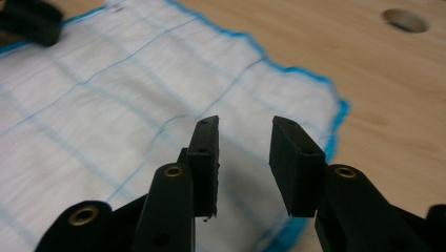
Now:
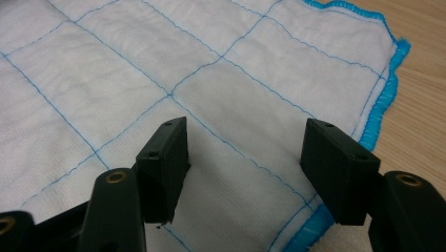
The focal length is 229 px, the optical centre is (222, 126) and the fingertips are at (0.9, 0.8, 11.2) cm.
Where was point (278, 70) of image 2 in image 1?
[245, 129]
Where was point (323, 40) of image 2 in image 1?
[282, 103]
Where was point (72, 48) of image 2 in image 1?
[83, 107]
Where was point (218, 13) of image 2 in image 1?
[199, 77]
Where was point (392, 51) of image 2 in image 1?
[334, 112]
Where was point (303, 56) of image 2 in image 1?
[265, 117]
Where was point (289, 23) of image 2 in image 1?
[256, 87]
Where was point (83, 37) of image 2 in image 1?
[92, 96]
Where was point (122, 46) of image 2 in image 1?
[122, 100]
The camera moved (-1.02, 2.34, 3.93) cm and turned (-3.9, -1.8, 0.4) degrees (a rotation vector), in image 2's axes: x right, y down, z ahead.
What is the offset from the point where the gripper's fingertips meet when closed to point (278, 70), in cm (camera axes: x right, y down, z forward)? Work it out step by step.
Same point in image 1: (245, 129)
Lens distortion: small
With the camera's turn undone = (245, 129) rotated by (3.9, 1.8, -0.4) degrees = (252, 113)
Disparity in y = 113 - 70 = 43 px
Pixels from centre = 113 - 126 = -13 px
Depth = (focal length · move down - pixels from centre · move ahead) / disparity = (229 · 2.34 - (-13) · 3.93) / 43 = (535.86 - (-51.09)) / 43 = 586.95 / 43 = 13.7 cm
Right of the camera = (x - centre x) · depth / focal length = (278 - 222) · 13.7 / 229 = 3.4 cm
Down from the camera = (y - centre y) · depth / focal length = (70 - 126) · 13.7 / 229 = -3.4 cm
Offset = (right, down, depth) - fingertips = (3.4, -3.4, 13.7) - (0.9, 0.8, 11.2) = (2.5, -4.2, 2.5) cm
Would closing now pinch that exact spot? no
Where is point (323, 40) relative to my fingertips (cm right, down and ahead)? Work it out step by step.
Same point in image 1: (282, 103)
Lens distortion: small
With the camera's turn undone = (282, 103) rotated by (3.9, 1.8, -0.4) degrees = (290, 86)
Disparity in y = 86 - 40 = 46 px
Pixels from centre = 86 - 126 = -40 px
Depth = (focal length · move down - pixels from centre · move ahead) / disparity = (229 · 2.34 - (-40) · 3.93) / 46 = (535.86 - (-157.2)) / 46 = 693.06 / 46 = 15.1 cm
Right of the camera = (x - centre x) · depth / focal length = (323 - 222) · 15.1 / 229 = 6.7 cm
Down from the camera = (y - centre y) · depth / focal length = (40 - 126) · 15.1 / 229 = -5.7 cm
Offset = (right, down, depth) - fingertips = (6.7, -5.7, 15.1) - (0.9, 0.8, 11.2) = (5.8, -6.5, 3.9) cm
Would closing now pinch that exact spot? no
